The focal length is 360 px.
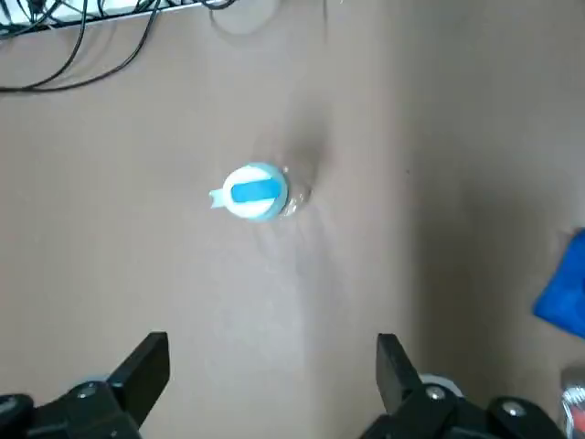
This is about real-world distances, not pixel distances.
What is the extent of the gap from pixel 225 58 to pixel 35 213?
1.462 feet

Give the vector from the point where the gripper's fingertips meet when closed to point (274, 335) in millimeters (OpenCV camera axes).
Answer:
(-24, 134, 437)

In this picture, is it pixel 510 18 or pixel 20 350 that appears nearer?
pixel 510 18

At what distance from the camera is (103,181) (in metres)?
0.616

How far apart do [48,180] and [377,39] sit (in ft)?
1.994

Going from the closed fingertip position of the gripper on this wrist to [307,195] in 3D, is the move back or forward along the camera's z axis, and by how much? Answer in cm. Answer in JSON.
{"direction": "forward", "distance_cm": 40.8}

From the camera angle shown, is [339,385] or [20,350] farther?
[20,350]

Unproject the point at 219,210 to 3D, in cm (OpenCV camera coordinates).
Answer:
(-12.3, -2.3, 58.9)

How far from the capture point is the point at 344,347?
0.576 meters

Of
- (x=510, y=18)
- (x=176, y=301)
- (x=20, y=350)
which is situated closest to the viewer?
(x=510, y=18)

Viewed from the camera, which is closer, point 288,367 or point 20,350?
point 288,367

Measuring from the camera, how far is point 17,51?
61.8 cm

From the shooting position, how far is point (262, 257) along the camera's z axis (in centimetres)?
58.4

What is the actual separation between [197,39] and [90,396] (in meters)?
0.595

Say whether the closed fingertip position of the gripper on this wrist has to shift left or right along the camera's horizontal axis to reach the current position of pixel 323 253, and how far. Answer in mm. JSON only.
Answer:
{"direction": "right", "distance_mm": 55}

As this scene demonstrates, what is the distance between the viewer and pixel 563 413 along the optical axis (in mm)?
517

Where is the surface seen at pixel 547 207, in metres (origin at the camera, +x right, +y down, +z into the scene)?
(0.368, -0.025, 0.511)

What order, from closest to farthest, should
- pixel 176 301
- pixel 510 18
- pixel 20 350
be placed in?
pixel 510 18 < pixel 176 301 < pixel 20 350

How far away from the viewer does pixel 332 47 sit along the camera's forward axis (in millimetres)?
538

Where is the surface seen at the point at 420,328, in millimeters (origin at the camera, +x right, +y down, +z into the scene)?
(199, 164, 555)

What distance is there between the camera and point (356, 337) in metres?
0.572

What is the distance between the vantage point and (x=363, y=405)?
58.0 cm

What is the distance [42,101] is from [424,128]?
650mm

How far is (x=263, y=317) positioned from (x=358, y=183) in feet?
0.886

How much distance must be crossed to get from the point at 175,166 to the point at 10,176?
0.323 meters

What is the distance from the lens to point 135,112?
0.595 meters

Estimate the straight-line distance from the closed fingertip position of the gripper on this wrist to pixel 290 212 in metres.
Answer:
0.420
